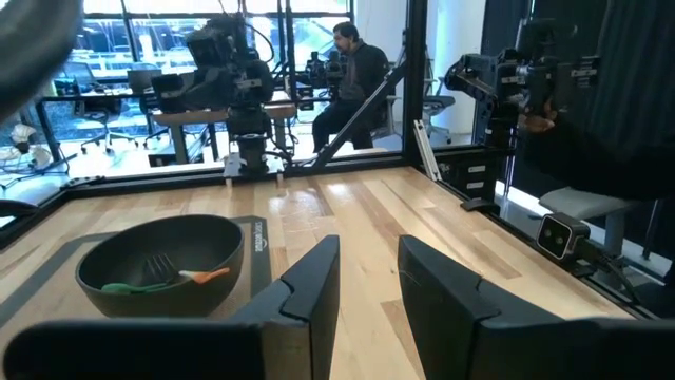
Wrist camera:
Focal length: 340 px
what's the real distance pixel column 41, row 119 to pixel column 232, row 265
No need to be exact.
roughly 440 cm
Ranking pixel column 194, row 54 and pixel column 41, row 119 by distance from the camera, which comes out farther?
pixel column 41, row 119
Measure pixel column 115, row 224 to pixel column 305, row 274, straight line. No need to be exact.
roughly 62 cm
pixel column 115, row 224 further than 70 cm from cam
no
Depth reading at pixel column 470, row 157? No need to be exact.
roughly 84 cm
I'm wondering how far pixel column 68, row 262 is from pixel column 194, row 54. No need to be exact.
roughly 35 cm
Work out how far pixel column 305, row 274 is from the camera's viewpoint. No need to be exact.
roughly 8 cm
